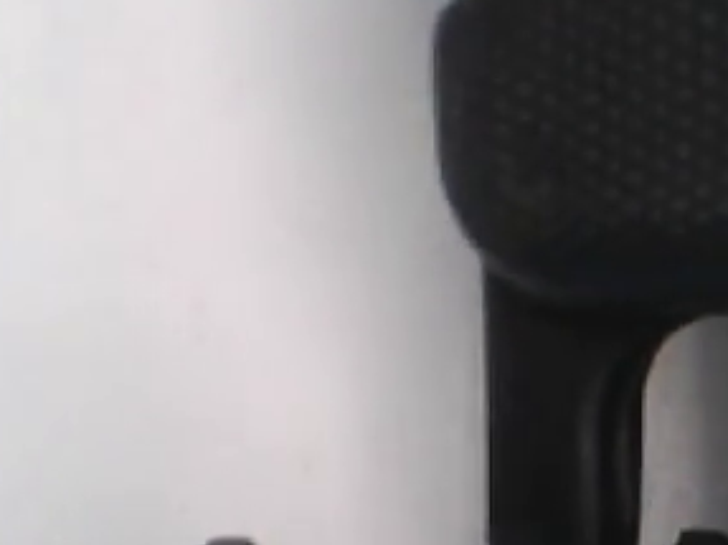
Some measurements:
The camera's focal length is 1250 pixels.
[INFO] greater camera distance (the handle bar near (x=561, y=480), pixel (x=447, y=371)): Pixel (x=447, y=371)
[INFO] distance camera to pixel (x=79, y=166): 183 millimeters
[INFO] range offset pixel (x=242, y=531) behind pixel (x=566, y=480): 67 millimeters
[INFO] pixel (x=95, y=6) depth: 179 millimeters
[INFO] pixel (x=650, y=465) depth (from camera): 153 millimeters
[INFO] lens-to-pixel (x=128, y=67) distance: 178 millimeters
